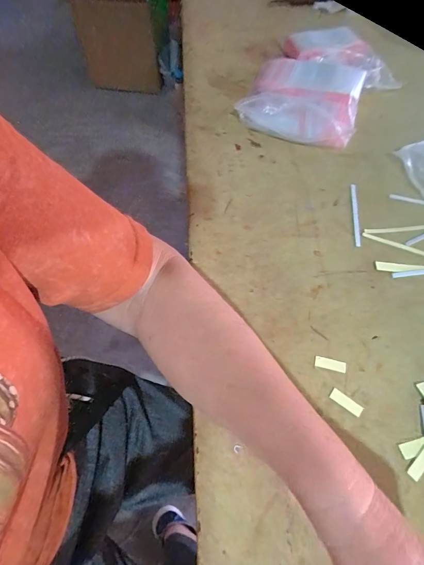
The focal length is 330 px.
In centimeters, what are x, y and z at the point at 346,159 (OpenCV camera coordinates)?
(17.3, -15.8, 42.4)

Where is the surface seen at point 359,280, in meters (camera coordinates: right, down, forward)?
(0.156, -0.002, 0.349)

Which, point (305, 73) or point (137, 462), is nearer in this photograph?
point (137, 462)

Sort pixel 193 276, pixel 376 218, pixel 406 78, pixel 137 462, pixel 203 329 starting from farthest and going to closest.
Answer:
pixel 406 78 → pixel 137 462 → pixel 376 218 → pixel 193 276 → pixel 203 329

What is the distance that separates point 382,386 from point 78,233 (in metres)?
0.282

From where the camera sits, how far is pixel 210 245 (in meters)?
0.372

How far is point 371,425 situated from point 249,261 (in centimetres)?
19.2

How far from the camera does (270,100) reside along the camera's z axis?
0.433 m

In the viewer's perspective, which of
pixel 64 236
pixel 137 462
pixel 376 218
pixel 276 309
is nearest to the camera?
pixel 64 236

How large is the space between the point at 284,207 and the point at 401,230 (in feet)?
0.443

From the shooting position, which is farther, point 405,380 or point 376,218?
point 376,218

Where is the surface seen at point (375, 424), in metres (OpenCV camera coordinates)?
(0.138, 0.120, 0.279)

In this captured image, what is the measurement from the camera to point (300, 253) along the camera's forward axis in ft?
1.207

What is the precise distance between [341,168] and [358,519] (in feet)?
1.246

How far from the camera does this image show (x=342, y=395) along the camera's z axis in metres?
0.290

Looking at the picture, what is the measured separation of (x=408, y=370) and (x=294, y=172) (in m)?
0.262

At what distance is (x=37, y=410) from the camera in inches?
9.90

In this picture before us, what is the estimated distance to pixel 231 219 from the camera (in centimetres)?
38.8

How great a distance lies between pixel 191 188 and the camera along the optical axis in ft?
1.375

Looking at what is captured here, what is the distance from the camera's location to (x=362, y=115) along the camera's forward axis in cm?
48.5

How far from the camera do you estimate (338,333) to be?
1.050 feet

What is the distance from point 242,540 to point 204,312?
0.168 metres
